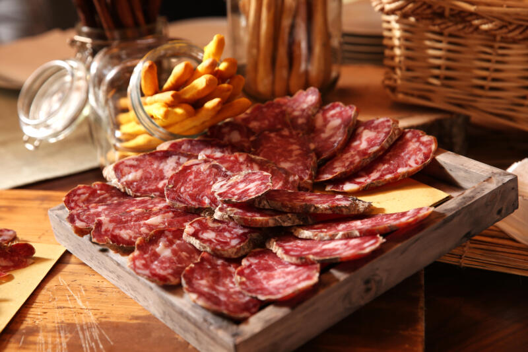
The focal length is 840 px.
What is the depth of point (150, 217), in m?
0.59
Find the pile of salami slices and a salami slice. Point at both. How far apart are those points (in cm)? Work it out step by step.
Pile of salami slices: pixel (254, 201), depth ≈ 55.8 cm
Salami slice: pixel (362, 225), depth ≈ 55.1 cm
Offset across the image ≈ 7.3 cm
Depth offset = 55.8 - 55.1 = 0.7 cm
Straight-line distance = sqrt(offset across the image^2 + depth offset^2) = sqrt(7.3^2 + 0.7^2) = 7.3 cm
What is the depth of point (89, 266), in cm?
62.3
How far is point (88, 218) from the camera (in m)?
0.60
